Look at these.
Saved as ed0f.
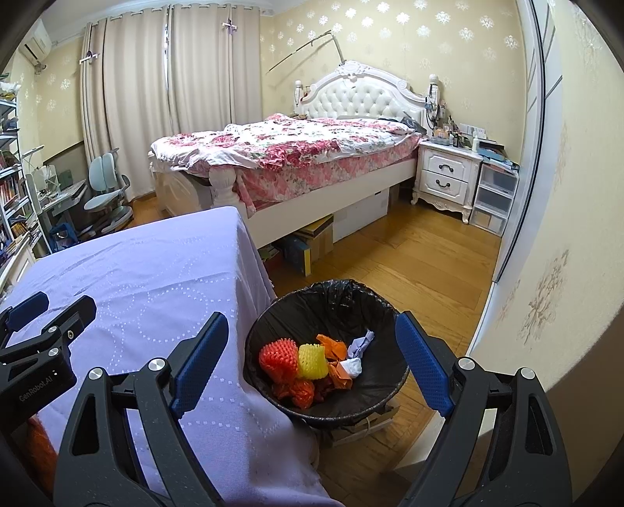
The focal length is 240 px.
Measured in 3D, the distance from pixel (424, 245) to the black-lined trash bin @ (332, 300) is 1.18 metres.
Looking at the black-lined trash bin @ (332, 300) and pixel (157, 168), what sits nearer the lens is the black-lined trash bin @ (332, 300).
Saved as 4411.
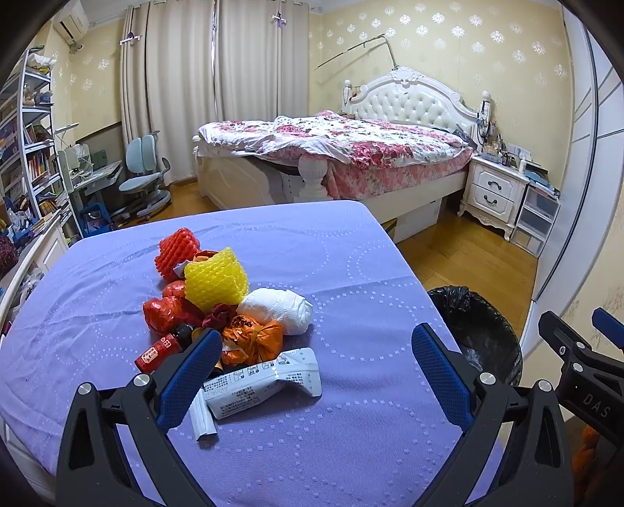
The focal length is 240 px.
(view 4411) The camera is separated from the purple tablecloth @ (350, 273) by 0.30 metres.
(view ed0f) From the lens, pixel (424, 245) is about 1.42 metres away.
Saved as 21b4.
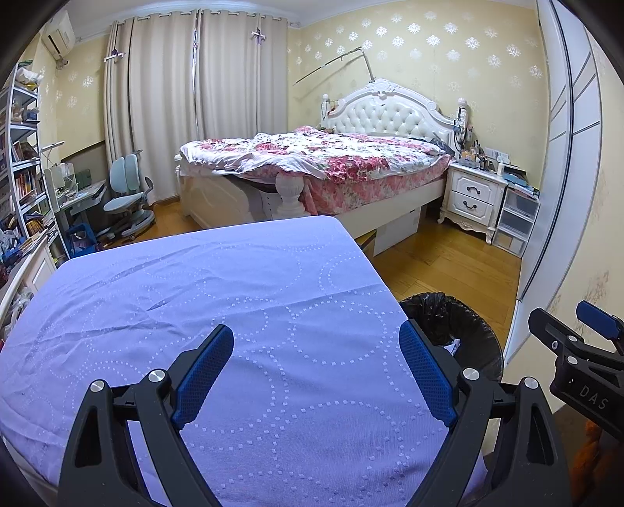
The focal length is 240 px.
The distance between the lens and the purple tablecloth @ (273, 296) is 0.30 metres.
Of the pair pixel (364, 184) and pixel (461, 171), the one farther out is pixel (461, 171).
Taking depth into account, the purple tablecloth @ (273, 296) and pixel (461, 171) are 1.95 metres apart.
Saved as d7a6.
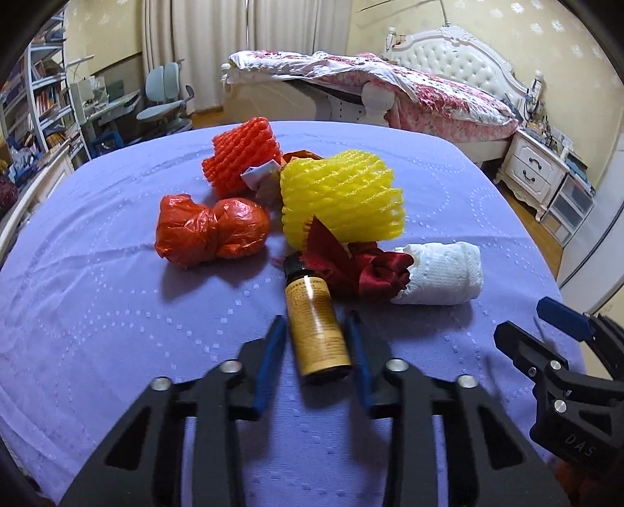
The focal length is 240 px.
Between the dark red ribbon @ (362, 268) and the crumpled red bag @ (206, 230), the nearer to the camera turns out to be the dark red ribbon.
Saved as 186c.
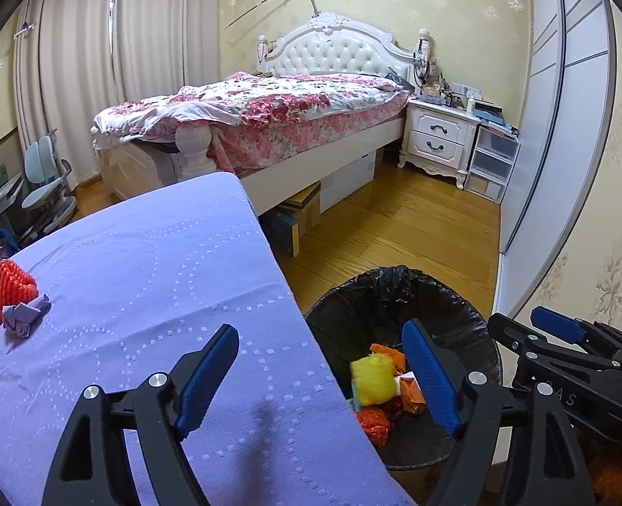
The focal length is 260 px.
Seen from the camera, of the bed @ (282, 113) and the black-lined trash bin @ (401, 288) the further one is the bed.
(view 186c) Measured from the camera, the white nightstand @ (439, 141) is 1.55 metres away.
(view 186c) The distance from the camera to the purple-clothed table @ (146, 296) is 0.18 metres.
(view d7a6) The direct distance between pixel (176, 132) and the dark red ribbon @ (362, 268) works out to 2.33 metres.
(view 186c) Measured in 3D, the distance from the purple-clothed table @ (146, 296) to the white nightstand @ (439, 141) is 1.90 metres.
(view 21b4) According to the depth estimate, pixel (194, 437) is 0.14 metres from the camera.
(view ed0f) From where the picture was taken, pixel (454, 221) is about 1.67 metres away.
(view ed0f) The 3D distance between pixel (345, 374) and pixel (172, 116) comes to 3.15 metres.
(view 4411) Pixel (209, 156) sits 1.52 metres from the camera.
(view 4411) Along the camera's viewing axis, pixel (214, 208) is 1.94 metres out.
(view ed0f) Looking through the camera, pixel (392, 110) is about 1.97 metres away.
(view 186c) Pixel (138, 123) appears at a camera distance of 0.68 metres.
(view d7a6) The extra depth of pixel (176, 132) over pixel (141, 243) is 1.51 metres.
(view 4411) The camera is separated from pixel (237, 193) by 1.35 metres.
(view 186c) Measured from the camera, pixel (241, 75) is 2.00 metres away.
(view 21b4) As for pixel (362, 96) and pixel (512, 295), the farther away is pixel (362, 96).
